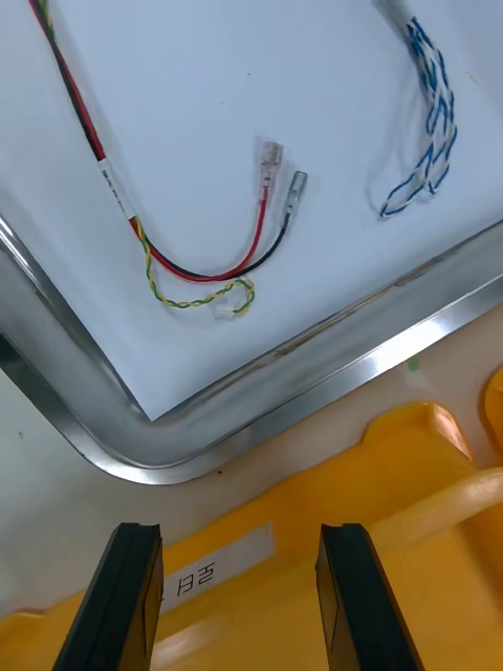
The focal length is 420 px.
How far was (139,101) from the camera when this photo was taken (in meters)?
0.154

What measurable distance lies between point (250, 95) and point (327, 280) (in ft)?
0.258

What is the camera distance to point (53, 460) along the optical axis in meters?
0.207

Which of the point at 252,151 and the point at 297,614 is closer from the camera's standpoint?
the point at 252,151

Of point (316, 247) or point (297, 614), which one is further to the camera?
point (297, 614)

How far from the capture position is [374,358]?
16.3 cm

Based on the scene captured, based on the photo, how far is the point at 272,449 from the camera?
8.34 inches

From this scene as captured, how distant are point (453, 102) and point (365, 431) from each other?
15.1 centimetres

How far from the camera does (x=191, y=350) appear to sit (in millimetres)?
186

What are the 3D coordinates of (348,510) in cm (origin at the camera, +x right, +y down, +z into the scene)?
(4.3, 7.1, 16.8)

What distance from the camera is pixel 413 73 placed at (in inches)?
6.15

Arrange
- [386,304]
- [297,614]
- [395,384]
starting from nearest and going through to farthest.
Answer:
1. [386,304]
2. [395,384]
3. [297,614]

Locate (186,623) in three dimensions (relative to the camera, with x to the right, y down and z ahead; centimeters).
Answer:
(-2.1, 10.9, 15.5)

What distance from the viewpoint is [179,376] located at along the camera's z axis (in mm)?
189

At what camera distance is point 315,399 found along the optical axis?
0.167m

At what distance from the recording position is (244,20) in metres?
0.148

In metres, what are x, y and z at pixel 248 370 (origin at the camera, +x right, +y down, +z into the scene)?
(0.003, 0.016, 0.188)

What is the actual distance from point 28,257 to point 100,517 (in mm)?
139

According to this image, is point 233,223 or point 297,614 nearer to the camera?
point 233,223

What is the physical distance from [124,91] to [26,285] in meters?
0.084

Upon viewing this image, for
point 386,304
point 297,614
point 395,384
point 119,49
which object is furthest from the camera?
point 297,614

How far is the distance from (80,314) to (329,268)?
0.109m

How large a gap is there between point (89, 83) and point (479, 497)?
204mm
